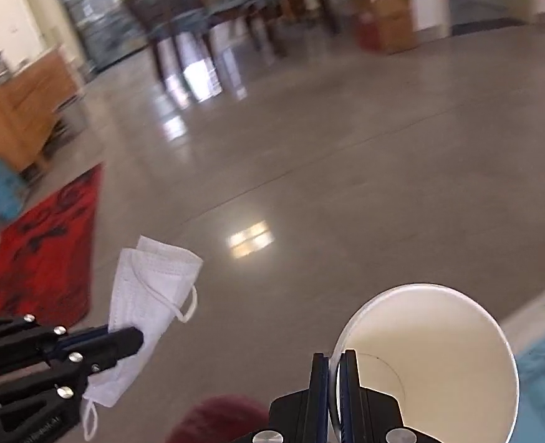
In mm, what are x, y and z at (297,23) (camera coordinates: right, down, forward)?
(148, -1637, 2858)

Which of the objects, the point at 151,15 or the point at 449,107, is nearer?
the point at 449,107

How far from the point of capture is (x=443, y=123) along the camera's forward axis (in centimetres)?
119.3

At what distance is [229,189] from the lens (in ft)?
4.043

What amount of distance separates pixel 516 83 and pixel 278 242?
123.3 cm

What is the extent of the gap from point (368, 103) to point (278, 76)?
692mm

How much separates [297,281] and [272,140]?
69.4cm

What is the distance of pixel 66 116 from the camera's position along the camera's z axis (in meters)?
2.438

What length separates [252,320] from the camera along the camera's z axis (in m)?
0.816

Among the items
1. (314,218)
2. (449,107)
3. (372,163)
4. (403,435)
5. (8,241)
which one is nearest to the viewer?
(403,435)

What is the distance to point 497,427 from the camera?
111mm

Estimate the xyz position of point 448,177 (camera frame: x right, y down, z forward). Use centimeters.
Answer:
(47.9, -13.2, 97.7)

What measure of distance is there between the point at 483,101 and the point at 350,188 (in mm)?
711

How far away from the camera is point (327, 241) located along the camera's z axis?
3.039 ft

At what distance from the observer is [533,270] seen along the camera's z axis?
67.8 cm

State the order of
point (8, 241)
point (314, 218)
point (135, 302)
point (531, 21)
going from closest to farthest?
point (135, 302), point (314, 218), point (8, 241), point (531, 21)

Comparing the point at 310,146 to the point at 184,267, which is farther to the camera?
the point at 310,146

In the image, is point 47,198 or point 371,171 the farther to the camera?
point 47,198

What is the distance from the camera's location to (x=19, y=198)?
185.3cm

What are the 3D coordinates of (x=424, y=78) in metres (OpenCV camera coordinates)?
(0.634, -0.642, 1.502)

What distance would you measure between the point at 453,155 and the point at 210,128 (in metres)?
1.036

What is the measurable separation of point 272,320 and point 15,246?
145.4cm

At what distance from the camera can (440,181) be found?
3.205ft
